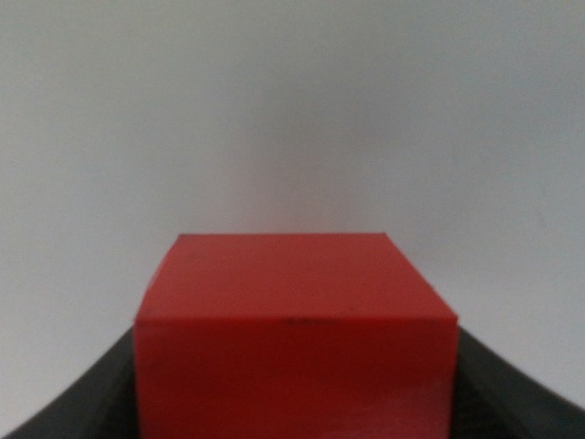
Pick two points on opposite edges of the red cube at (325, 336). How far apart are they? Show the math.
True span ≈ 5.3 cm
Endpoints: (134, 336), (456, 336)
Span in the image = 456 − 134 = 322 px
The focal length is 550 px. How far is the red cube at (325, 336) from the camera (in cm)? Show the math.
Depth = focal length × true span ÷ span in the image = 550 × 5.3 ÷ 322 = 9.1 cm
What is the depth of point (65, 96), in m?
0.159
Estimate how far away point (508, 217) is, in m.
0.167
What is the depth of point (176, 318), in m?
0.089
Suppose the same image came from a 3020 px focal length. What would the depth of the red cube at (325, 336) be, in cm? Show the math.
Depth = focal length × true span ÷ span in the image = 3020 × 5.3 ÷ 322 = 49.7 cm
